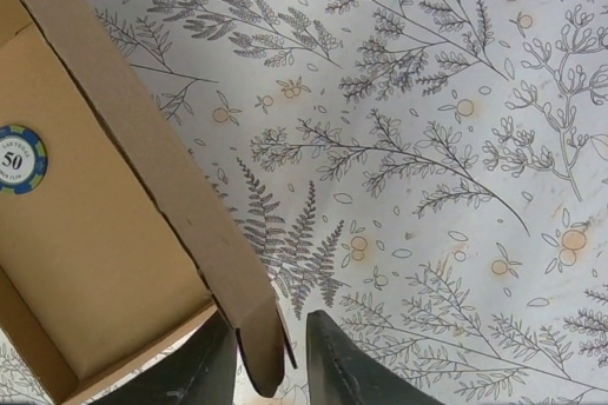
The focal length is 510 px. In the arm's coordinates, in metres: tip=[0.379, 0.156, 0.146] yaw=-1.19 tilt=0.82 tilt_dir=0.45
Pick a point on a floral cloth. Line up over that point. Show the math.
Floral cloth: pixel (475, 134)
Spot straight below the gripper: (270, 317)
Offset right in the image ≈ 0.100 m
Offset up in the image ≈ 0.076 m
Image right, in the arm's axes = (cos(yaw), sin(yaw)) = (cos(-1.19), sin(-1.19)) = (0.372, -0.928)
Image up, in the arm's axes = (-sin(yaw), cos(yaw)) = (0.928, 0.372)
Move = offset right × image right + offset up × image up = 0.100 × (0.372, -0.928) + 0.076 × (0.928, 0.372) = (0.108, -0.065) m
Target = tip + move = (0.379, 0.156) + (0.108, -0.065) = (0.487, 0.091) m
Length of the move = √(0.108² + (-0.065)²) = 0.126 m
Lined up to begin with (within 0.02 m)? 0.126 ≥ 0.02, so no
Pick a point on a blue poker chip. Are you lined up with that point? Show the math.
Blue poker chip: pixel (13, 152)
Spot straight below the gripper: (270, 317)
Offset right in the image ≈ -0.163 m
Offset up in the image ≈ 0.072 m
Image right, in the arm's axes = (cos(yaw), sin(yaw)) = (cos(-1.19), sin(-1.19)) = (0.372, -0.928)
Image up, in the arm's axes = (-sin(yaw), cos(yaw)) = (0.928, 0.372)
Move = offset right × image right + offset up × image up = -0.163 × (0.372, -0.928) + 0.072 × (0.928, 0.372) = (0.006, 0.178) m
Target = tip + move = (0.379, 0.156) + (0.006, 0.178) = (0.385, 0.334) m
Length of the move = √(0.006² + 0.178²) = 0.178 m
Lined up (within 0.02 m)? 0.178 ≥ 0.02, so no
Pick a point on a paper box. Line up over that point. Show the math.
Paper box: pixel (104, 258)
Spot straight below the gripper: (270, 317)
Offset right in the image ≈ -0.111 m
Offset up in the image ≈ 0.009 m
Image right, in the arm's axes = (cos(yaw), sin(yaw)) = (cos(-1.19), sin(-1.19)) = (0.372, -0.928)
Image up, in the arm's axes = (-sin(yaw), cos(yaw)) = (0.928, 0.372)
Move = offset right × image right + offset up × image up = -0.111 × (0.372, -0.928) + 0.009 × (0.928, 0.372) = (-0.033, 0.106) m
Target = tip + move = (0.379, 0.156) + (-0.033, 0.106) = (0.346, 0.262) m
Length of the move = √((-0.033)² + 0.106²) = 0.111 m
Lined up to begin with (within 0.02 m)? 0.111 ≥ 0.02, so no
